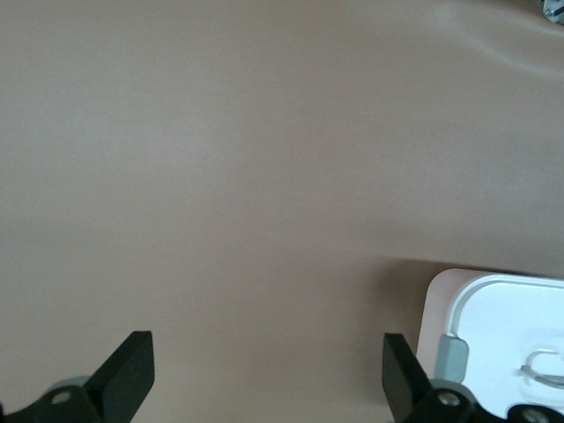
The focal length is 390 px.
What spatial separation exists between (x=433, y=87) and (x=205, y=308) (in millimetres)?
514

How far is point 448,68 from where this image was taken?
0.615 metres

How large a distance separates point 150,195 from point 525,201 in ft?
2.018

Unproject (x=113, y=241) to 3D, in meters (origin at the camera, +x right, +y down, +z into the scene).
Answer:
(-0.268, 0.047, 0.627)

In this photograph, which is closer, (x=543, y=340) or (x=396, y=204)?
(x=543, y=340)

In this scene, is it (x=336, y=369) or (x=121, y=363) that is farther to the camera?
(x=336, y=369)

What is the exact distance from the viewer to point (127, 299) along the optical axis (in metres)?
0.637

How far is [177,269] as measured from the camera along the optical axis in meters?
0.634

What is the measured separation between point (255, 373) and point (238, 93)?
1.502 ft

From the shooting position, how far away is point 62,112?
0.607 m

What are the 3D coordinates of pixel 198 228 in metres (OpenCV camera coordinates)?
(-0.133, 0.026, 0.629)

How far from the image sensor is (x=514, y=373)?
1.647 feet

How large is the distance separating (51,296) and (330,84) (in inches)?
22.07

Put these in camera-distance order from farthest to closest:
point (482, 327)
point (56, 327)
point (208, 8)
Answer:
point (56, 327) > point (208, 8) > point (482, 327)

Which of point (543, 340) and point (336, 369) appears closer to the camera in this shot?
point (543, 340)

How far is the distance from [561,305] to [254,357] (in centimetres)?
45.4

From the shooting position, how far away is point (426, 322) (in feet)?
1.990

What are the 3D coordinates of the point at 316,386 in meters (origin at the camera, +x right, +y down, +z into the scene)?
(0.059, 0.295, 0.658)

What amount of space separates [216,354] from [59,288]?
27.2 centimetres

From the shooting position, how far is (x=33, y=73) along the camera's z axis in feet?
1.969

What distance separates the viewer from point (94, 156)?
614mm

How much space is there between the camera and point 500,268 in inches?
25.48

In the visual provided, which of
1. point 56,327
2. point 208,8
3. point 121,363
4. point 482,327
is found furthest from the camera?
point 56,327
